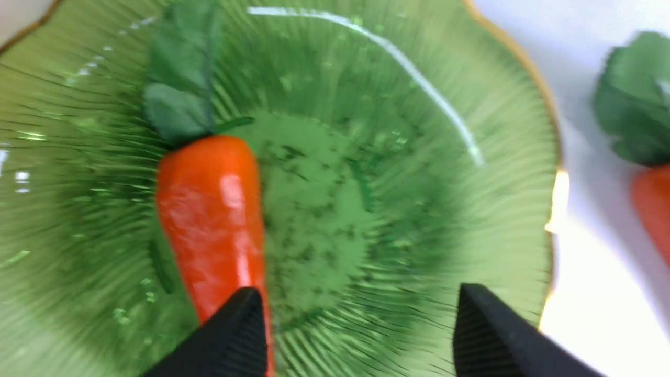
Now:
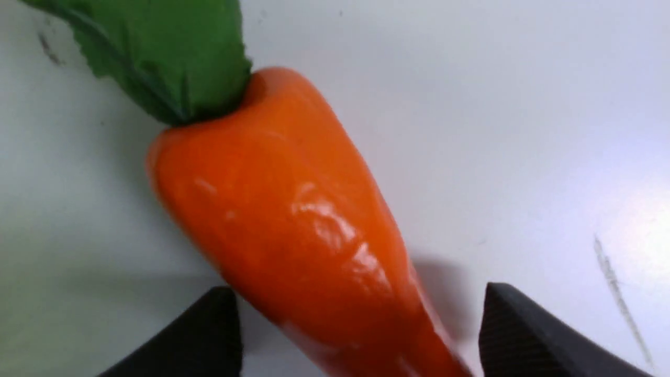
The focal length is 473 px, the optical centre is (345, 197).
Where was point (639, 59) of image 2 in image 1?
out of view
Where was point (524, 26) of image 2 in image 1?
out of view
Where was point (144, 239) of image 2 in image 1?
[624, 229]
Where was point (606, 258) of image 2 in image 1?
out of view
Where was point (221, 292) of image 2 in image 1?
on the gripper
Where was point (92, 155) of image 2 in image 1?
[604, 178]
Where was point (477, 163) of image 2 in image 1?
out of view
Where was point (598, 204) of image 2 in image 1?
out of view
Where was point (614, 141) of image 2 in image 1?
out of view
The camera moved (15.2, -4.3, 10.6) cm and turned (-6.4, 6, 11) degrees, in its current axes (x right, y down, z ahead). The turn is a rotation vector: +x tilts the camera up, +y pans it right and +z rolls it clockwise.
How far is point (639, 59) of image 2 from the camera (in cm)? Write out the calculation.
Same point in image 1: out of view, so can't triangulate
Depth: about 13.4 cm
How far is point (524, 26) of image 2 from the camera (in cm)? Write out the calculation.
Same point in image 1: out of view, so can't triangulate
Depth: about 13.0 cm
